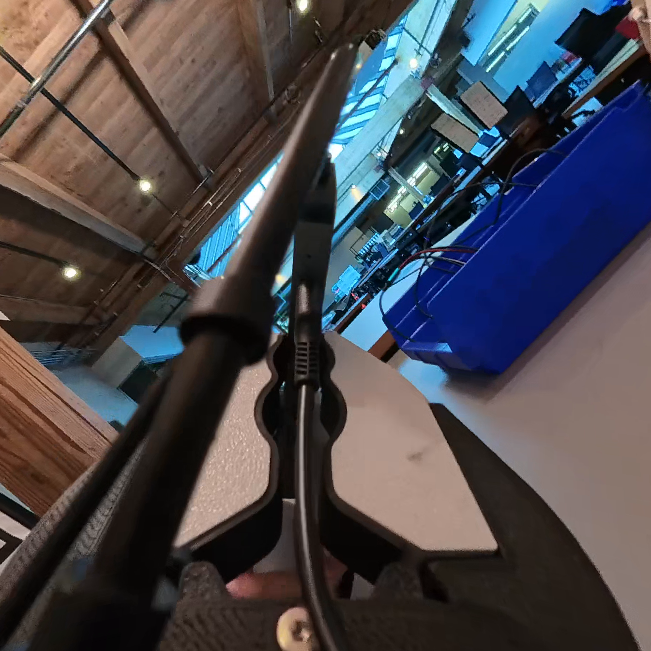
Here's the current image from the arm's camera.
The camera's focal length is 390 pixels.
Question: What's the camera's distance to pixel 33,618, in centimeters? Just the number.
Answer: 4.8

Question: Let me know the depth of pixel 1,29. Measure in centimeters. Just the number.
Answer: 241.0

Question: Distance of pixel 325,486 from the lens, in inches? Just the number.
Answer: 2.8

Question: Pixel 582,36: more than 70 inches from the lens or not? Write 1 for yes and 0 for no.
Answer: 1

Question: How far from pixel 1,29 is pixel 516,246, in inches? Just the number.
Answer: 133.6

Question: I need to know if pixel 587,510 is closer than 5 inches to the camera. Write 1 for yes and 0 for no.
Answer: 0

